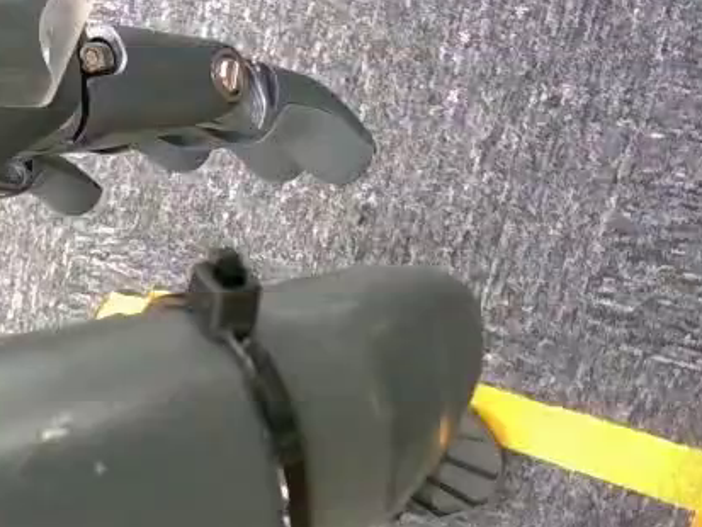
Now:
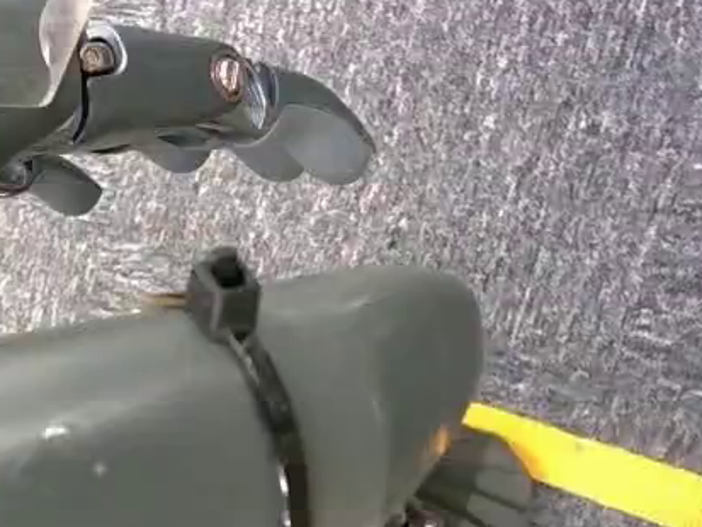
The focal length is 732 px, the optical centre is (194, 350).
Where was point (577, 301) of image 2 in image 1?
[541, 272]
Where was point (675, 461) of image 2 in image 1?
[638, 425]
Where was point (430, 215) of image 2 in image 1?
[398, 190]
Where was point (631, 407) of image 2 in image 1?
[595, 373]
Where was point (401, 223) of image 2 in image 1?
[370, 199]
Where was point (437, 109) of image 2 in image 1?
[403, 85]
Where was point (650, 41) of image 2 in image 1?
[607, 12]
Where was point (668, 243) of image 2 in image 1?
[628, 212]
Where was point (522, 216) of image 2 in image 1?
[487, 189]
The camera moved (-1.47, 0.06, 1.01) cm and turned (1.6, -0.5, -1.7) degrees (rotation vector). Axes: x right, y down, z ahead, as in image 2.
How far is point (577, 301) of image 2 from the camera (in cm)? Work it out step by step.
Match in image 1: (541, 272)
Lens distortion: small
Without the rotation = (541, 272) rotated by (-1.6, 0.5, 1.7) degrees = (550, 303)
Disparity in x = 550 - 577 = -27 px
Pixels from centre = 550 - 194 = 356 px
Depth = (focal length * move right - pixels from centre * move ahead) / disparity = (732 * (-1.47) - 356 * 1.01) / (-27) = (-1076.04 - 359.56) / (-27) = -1435.6 / (-27) = 53.2 cm
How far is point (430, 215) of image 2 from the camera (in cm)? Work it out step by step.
Match in image 1: (398, 190)
Lens distortion: small
Without the rotation = (398, 190) rotated by (-1.6, 0.5, 1.7) degrees = (408, 217)
Disparity in x = 408 - 430 = -22 px
Pixels from centre = 408 - 194 = 214 px
Depth = (focal length * move right - pixels from centre * move ahead) / disparity = (732 * (-1.47) - 214 * 1.01) / (-22) = (-1076.04 - 216.14) / (-22) = -1292.18 / (-22) = 58.7 cm
